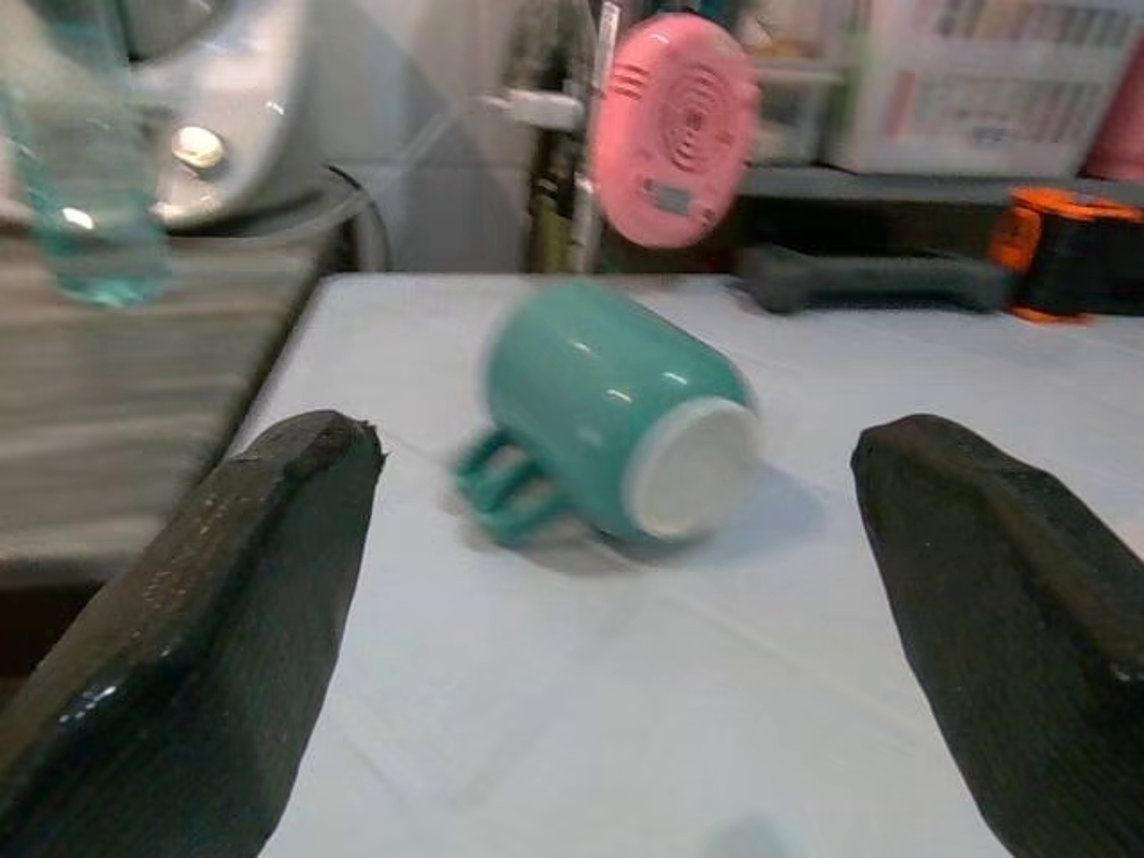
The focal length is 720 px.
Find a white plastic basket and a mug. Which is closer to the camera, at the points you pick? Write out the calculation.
White plastic basket: pixel (971, 88), depth ~ 55.8 cm
Mug: pixel (626, 420), depth ~ 23.9 cm
Comparison: 23.9 < 55.8
Closer: mug
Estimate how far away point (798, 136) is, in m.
0.584
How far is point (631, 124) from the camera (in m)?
0.476
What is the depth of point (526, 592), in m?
0.248
